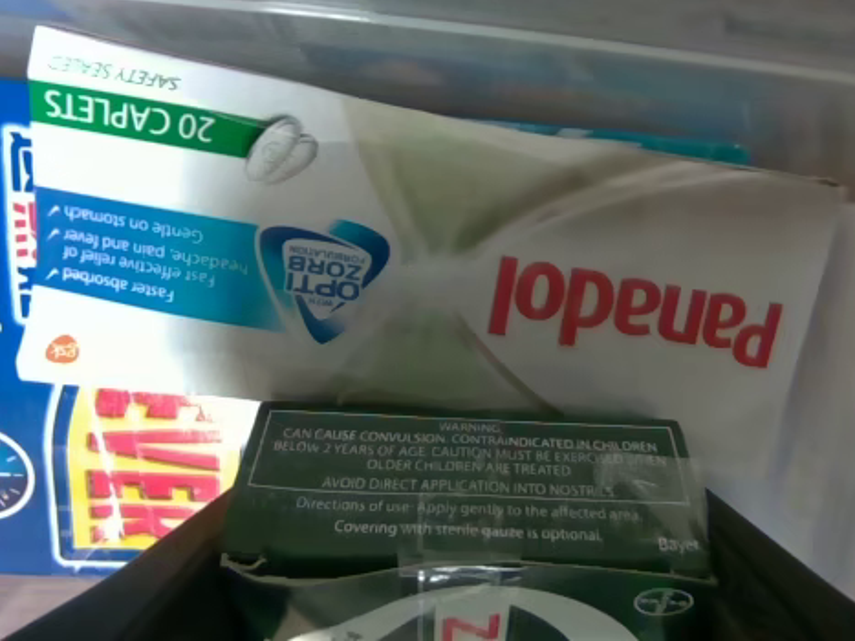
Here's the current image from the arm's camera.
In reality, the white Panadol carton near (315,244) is 4.2 cm wide.
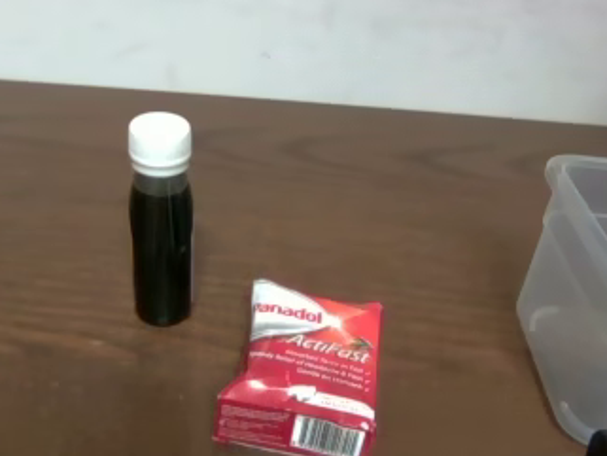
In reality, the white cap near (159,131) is 2.8 cm wide.
